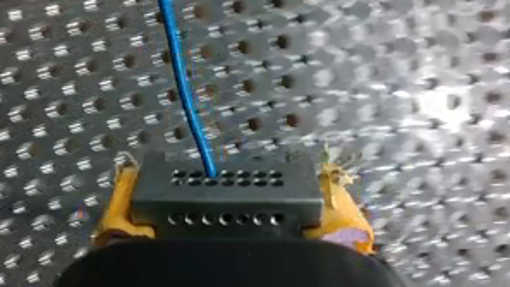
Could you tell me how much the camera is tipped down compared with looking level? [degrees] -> 81
